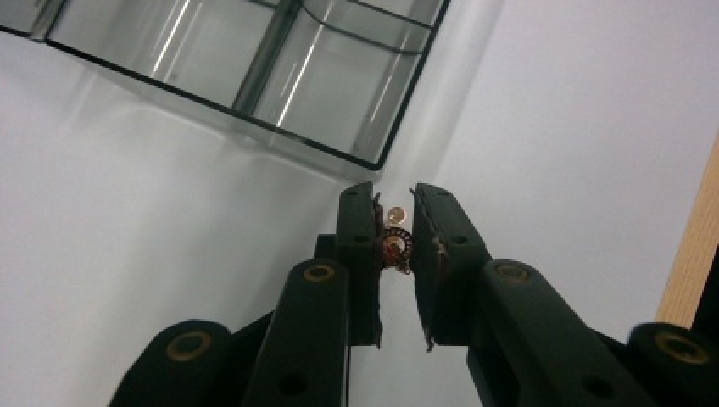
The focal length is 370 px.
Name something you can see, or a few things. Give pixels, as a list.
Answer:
- clear smoky plastic organiser box (255, 77)

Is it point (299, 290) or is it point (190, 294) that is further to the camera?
point (190, 294)

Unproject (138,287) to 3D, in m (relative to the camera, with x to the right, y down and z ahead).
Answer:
(-0.096, 0.036, 0.159)

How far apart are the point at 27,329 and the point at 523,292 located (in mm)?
201

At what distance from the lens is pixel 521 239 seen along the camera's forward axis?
0.508 feet

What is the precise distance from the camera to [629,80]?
159 mm

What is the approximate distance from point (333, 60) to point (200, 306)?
122 millimetres

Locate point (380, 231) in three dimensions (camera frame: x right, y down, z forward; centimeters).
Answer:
(0.5, 0.7, 9.1)

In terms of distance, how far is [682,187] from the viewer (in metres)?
0.154

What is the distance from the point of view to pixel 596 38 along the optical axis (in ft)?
0.531

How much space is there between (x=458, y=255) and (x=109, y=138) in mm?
166

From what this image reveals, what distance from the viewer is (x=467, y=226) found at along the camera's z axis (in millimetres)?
84

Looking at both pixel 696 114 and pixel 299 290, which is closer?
pixel 299 290

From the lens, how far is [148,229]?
0.161 m

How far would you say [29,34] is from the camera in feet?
0.414

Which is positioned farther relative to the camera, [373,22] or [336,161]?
[373,22]

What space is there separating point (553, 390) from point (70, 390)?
19.3 centimetres

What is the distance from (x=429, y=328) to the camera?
0.273ft
